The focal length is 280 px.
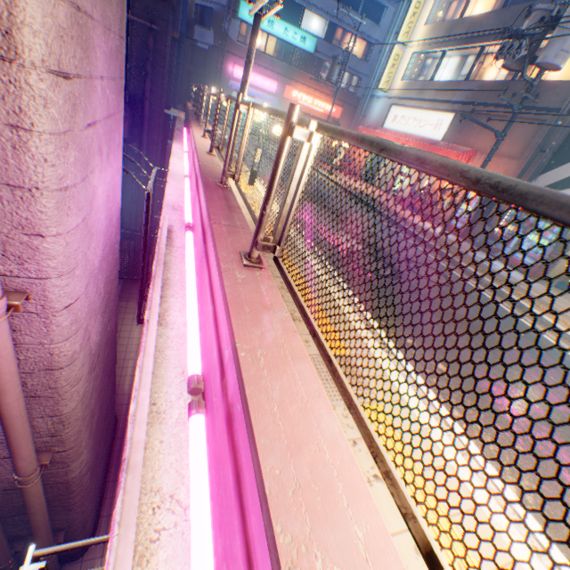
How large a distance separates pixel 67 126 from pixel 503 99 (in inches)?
525

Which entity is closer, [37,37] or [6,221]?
[37,37]

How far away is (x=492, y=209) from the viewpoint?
42.1 ft

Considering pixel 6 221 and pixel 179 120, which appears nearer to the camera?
pixel 6 221

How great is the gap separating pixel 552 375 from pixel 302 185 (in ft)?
20.4

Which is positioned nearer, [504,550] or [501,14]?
[504,550]

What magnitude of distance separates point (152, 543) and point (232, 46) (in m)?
34.8

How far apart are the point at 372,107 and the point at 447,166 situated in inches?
1017

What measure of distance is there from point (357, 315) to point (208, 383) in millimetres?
3251

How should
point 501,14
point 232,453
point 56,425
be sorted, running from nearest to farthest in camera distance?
point 232,453 < point 56,425 < point 501,14

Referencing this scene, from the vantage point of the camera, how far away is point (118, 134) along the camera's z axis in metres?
3.89

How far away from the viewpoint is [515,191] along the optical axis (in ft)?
2.76

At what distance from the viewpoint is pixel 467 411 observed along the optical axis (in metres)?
3.71

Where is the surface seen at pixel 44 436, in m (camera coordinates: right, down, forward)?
(-3.02, 1.90, 3.57)

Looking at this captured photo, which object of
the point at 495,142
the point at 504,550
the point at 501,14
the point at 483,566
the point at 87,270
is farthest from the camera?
the point at 501,14

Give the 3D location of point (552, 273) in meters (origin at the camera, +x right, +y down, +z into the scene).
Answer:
(10.48, -0.44, 11.16)

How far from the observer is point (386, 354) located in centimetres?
421

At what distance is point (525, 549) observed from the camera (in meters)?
2.23

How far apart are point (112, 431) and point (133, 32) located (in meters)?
14.8

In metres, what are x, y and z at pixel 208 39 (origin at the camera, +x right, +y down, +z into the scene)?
(-7.06, -22.73, 26.41)

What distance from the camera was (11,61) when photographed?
1.74 metres

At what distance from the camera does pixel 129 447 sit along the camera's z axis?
1769 millimetres

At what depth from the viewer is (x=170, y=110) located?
24688 millimetres
